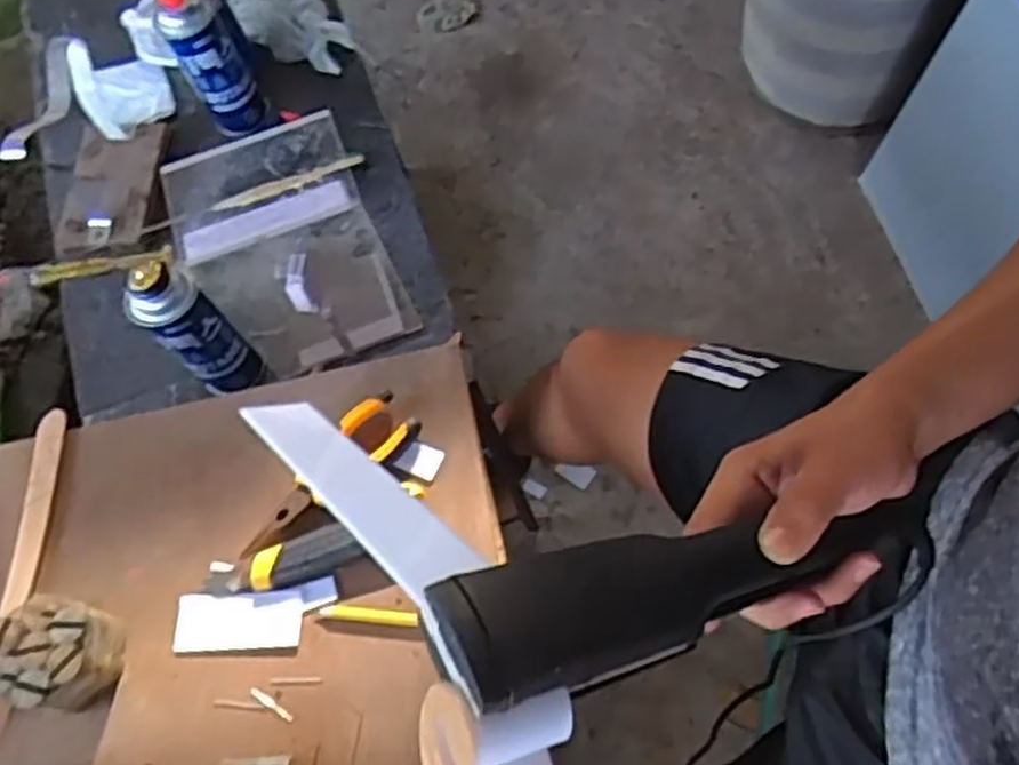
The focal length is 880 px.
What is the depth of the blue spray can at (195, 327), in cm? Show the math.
Endpoints: (130, 269), (254, 387)
Actual size ≈ 16.3 cm
Size in pixels = √((254 - 130)² + (387 - 269)²) = 171 px
Depth = focal length × actual size / size in pixels = 880 × 16.3 / 171 = 83.9 cm
